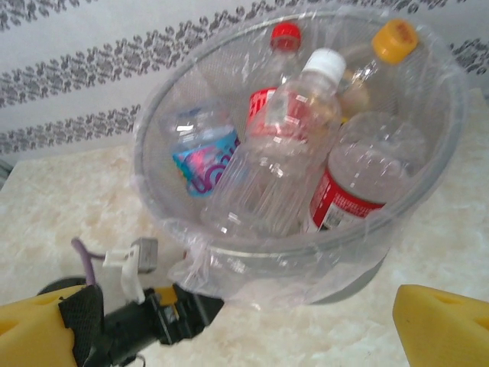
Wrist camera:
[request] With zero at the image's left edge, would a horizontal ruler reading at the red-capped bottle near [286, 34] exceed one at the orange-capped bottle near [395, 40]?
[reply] no
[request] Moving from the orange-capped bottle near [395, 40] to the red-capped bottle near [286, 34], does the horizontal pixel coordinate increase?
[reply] no
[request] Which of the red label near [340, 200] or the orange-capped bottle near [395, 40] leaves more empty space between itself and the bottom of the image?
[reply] the orange-capped bottle
